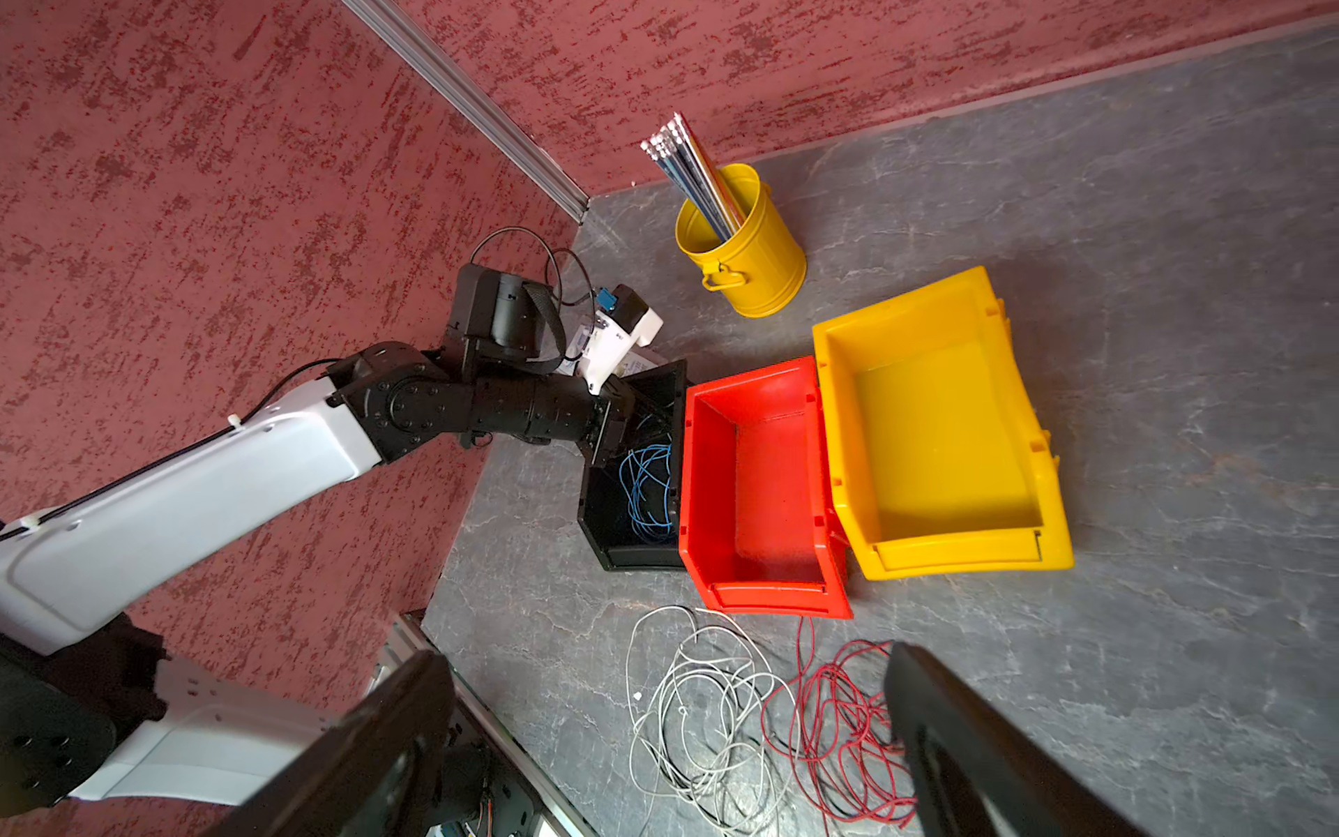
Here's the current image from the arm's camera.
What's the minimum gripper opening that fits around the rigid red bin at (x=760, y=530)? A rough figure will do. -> approx. 12 cm
